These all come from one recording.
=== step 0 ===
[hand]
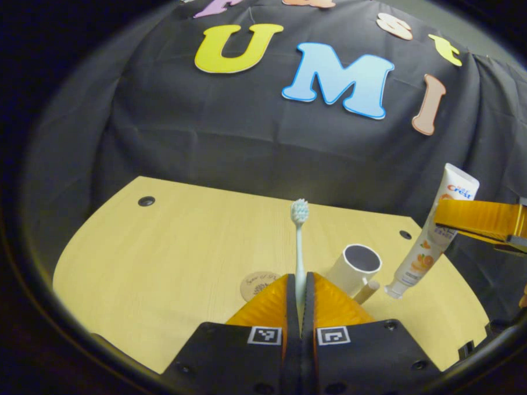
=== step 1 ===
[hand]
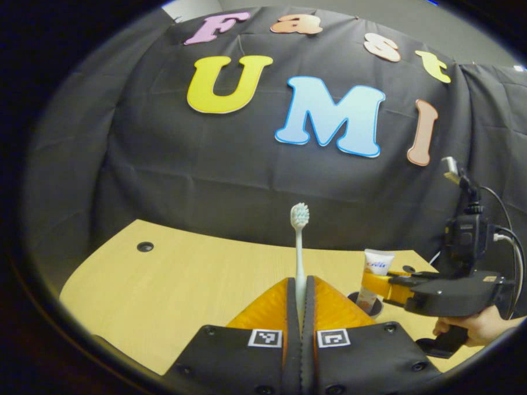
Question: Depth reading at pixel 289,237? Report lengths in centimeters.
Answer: ~67.0cm

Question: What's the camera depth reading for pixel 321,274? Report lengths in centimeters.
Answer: ~47.2cm

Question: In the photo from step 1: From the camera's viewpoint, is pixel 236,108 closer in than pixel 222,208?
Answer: yes

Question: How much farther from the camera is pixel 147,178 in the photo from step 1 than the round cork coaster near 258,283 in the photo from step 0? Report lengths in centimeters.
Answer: 35.5cm

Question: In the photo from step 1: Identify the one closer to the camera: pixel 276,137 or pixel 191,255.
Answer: pixel 191,255

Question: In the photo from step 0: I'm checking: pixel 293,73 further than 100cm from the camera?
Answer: no

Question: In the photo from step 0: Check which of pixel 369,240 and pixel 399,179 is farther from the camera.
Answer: pixel 399,179

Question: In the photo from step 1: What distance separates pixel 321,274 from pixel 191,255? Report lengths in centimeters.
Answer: ~38.7cm

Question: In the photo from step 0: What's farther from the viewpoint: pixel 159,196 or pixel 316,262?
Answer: pixel 159,196

